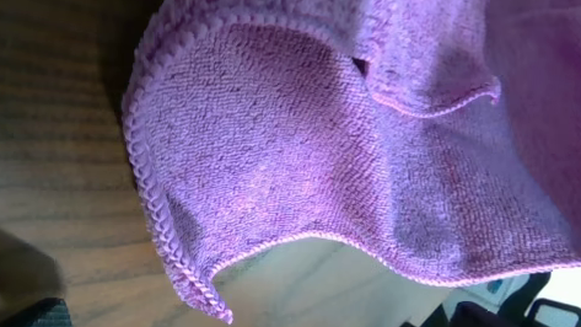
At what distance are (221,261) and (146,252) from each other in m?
0.034

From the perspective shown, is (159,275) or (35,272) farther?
(159,275)

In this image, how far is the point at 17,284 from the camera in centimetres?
8.5

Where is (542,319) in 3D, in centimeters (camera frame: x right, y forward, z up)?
(96.0, 158.4, -59.7)

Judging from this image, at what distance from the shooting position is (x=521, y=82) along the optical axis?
223 millimetres

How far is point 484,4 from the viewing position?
225 millimetres

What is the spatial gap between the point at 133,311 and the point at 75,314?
0.067 feet

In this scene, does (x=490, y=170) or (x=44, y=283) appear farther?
(x=490, y=170)

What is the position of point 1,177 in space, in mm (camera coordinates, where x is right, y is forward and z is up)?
(-58, 75, -3)

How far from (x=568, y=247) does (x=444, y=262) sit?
5.0 cm

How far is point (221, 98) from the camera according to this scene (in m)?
0.112

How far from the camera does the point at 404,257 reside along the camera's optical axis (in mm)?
164

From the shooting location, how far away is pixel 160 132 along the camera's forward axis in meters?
0.100

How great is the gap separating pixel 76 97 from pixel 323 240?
0.156 metres

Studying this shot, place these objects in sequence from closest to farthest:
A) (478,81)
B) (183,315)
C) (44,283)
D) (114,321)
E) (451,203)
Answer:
(44,283)
(114,321)
(183,315)
(451,203)
(478,81)

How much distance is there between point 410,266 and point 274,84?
0.311 ft

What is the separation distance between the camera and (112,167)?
95 millimetres

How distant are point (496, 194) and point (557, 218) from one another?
0.087 feet

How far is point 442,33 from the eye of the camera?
7.96 inches

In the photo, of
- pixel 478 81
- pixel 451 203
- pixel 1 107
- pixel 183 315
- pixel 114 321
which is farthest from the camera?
pixel 478 81

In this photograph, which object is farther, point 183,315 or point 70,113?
point 183,315

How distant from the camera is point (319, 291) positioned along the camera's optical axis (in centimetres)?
24.0

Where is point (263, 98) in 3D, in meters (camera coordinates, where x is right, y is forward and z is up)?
(-0.009, 0.124, 0.020)
